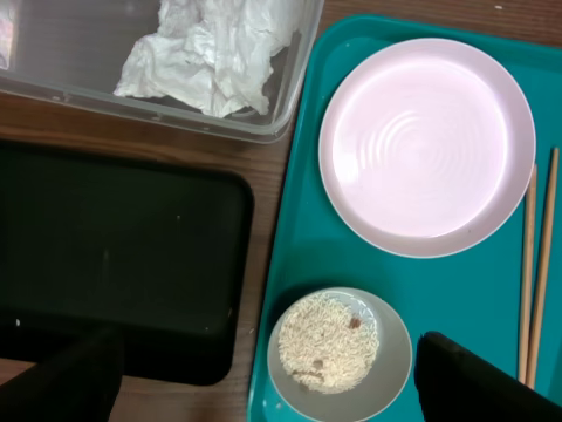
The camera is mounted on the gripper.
What planar move lines the claw up with the bowl at column 356, row 405, no forward motion?
Answer: 7.6 centimetres right / 22.6 centimetres down
How far across, left or right, is the shallow black tray at column 80, row 242 from the jaws?
Answer: 17.5 centimetres left
What's the horizontal offset of the round pale pink plate at column 426, row 144 from the tool tip in this view?
Answer: 13.9 centimetres right
22 centimetres forward along the gripper axis — would that still leave it short of the bowl at column 356, row 405?
Answer: nope
How far in front of the tool tip does the round pale pink plate at column 426, row 144 sit along the approach axis, ignoring sideways offset?
Answer: 25.9 centimetres
Would the gripper still be short of the shallow black tray at column 80, row 242 after advancing 10 centimetres in the direction it points?
Answer: yep
